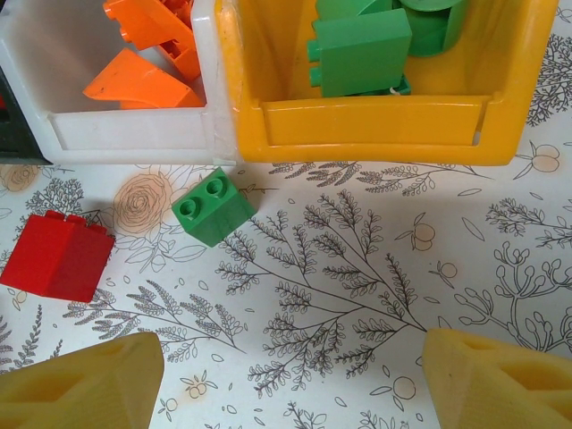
Prompt: how wide would u say the green lego located at 213,209 is
(Unit: centimetres)
Response: I'd say 3.1 centimetres.

Prompt: the white bin located at 58,44 or the orange-yellow bin located at 463,115 nearer to camera
Response: That would be the orange-yellow bin.

